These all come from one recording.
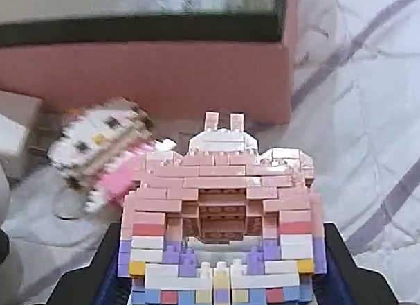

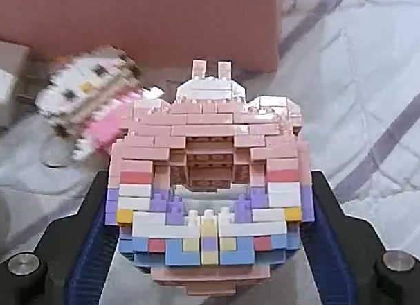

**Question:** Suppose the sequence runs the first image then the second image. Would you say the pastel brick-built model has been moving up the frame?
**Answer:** yes

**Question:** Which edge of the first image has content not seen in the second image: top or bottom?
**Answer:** top

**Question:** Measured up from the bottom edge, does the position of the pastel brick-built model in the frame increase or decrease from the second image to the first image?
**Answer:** decrease

